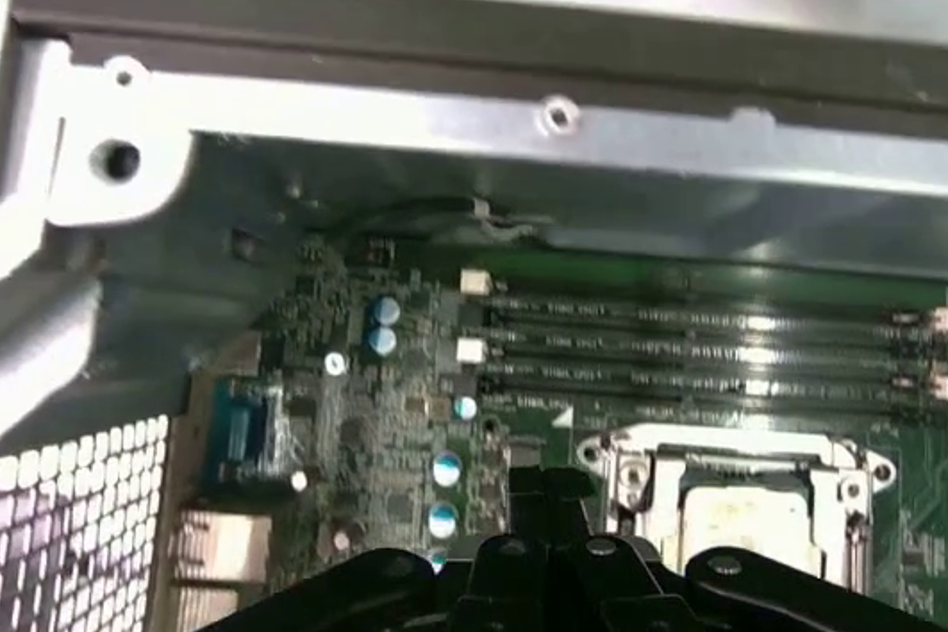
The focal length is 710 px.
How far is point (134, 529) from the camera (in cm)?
16.7
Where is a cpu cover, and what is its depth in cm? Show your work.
Position in the image: (736, 441)
Endpoints: (606, 487), (872, 515)
Size in pixels = sqrt((872 - 606)^2 + (515 - 487)^2) = 267 px
Real size: about 8.4 cm
Distance = focal length * real size / size in pixels = 710 * 8.4 / 267 = 22.3 cm
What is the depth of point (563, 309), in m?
0.226
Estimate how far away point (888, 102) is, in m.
0.083
